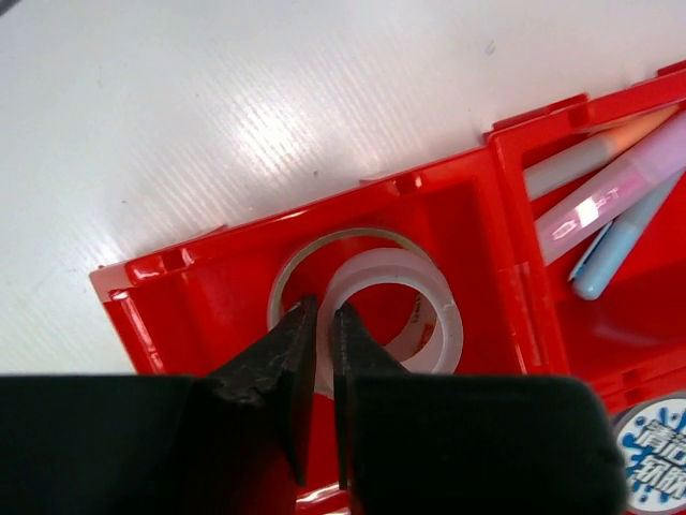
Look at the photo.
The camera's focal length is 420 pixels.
How far back from the lens is the hard red plastic tray at pixel (x=194, y=290) in cm?
Close to 22.9cm.
What is the distance between the camera and point (x=392, y=120) in cm?
Somewhere near 22.6cm.
What's the depth to point (x=508, y=134) in cm?
I'd estimate 15.7cm.
Between point (x=471, y=187) and point (x=452, y=100), how much farther out is the latter in cm?
By about 6.7cm.
Tell me the distance between the camera and point (x=467, y=38). Measure in cm.
I'd estimate 22.3cm.
